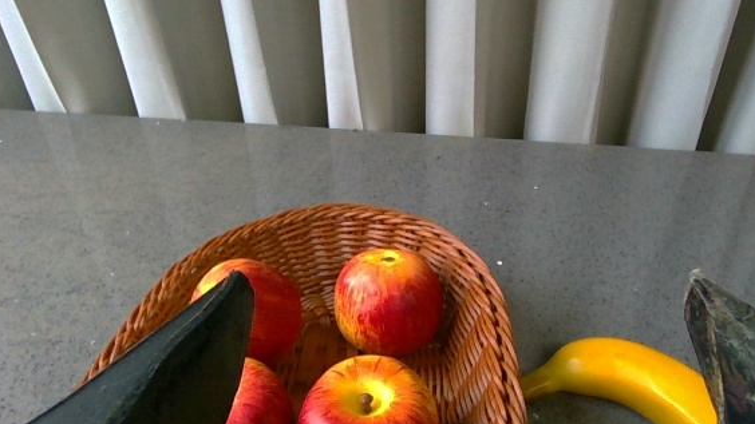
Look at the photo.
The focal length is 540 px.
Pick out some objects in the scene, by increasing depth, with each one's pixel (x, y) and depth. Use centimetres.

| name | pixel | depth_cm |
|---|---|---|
| red apple | [276, 320] | 32.8 |
| red apple | [388, 301] | 33.8 |

